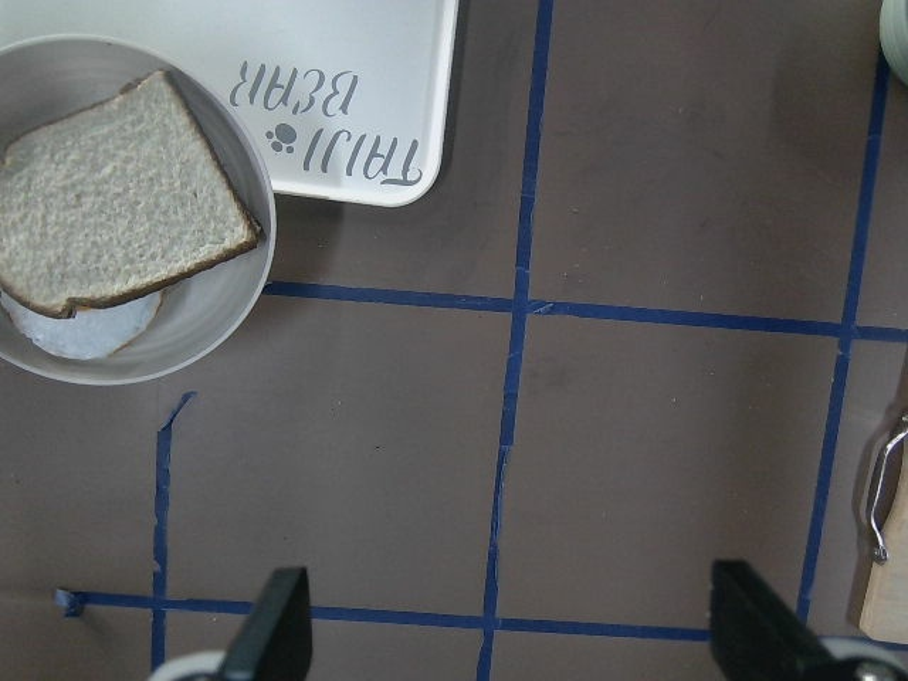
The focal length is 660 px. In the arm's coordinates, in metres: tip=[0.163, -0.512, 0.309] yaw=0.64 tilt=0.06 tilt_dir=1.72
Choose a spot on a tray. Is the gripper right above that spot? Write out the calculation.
Tray: at (335, 84)
Where the gripper would land: (463, 394)
Offset right in the image ≈ -0.083 m
Offset up in the image ≈ 0.214 m
Image right, in the arm's axes = (cos(yaw), sin(yaw)) = (cos(0.64), sin(0.64)) = (0.802, 0.597)
Image up, in the arm's axes = (-sin(yaw), cos(yaw)) = (-0.597, 0.802)
Move = offset right × image right + offset up × image up = -0.083 × (0.802, 0.597) + 0.214 × (-0.597, 0.802) = (-0.194, 0.122) m
New position = tip + move = (0.163, -0.512) + (-0.194, 0.122) = (-0.031, -0.390) m
Length of the move = √((-0.194)² + 0.122²) = 0.229 m
Lined up (within 0.02 m)? 0.229 ≥ 0.02, so no
